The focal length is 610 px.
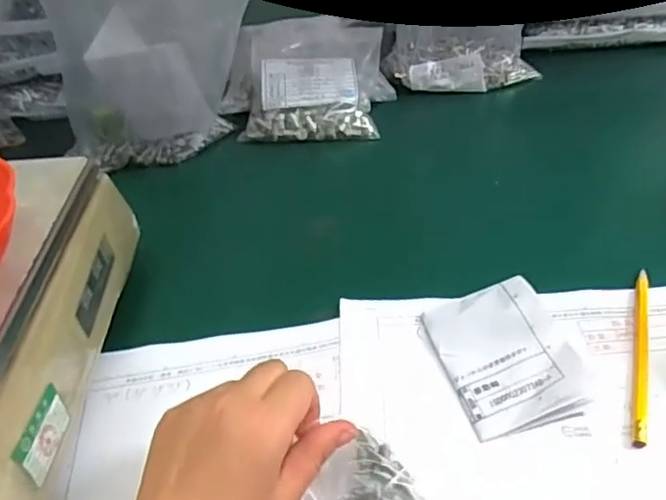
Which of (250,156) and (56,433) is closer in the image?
(56,433)

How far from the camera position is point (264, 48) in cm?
66.6

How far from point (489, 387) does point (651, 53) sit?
1.650ft

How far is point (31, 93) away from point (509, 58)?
52.8cm

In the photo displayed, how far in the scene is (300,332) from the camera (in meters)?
0.43

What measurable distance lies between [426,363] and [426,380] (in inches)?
0.52

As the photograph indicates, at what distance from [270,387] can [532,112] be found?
0.50 meters

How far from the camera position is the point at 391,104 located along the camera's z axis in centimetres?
65.2

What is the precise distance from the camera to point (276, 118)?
0.62 metres

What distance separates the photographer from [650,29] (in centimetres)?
68.3

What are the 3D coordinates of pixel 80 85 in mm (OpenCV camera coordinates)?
(-222, -144, 537)

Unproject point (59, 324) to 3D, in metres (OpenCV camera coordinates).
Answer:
(-0.158, 0.043, 0.353)

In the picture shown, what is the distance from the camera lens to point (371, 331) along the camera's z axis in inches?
16.73

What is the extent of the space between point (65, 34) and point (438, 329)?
37.6 cm

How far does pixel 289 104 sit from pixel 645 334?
0.39 metres

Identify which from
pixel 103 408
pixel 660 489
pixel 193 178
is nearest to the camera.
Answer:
pixel 660 489

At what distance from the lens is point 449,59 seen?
2.134 feet

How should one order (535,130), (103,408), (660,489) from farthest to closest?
1. (535,130)
2. (103,408)
3. (660,489)

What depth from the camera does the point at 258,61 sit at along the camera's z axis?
647 millimetres

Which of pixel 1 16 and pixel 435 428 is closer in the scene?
pixel 435 428

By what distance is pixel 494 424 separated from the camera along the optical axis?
36.1 centimetres

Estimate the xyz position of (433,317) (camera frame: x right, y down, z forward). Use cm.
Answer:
(7.0, 4.7, 42.4)

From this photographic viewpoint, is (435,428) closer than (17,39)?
Yes
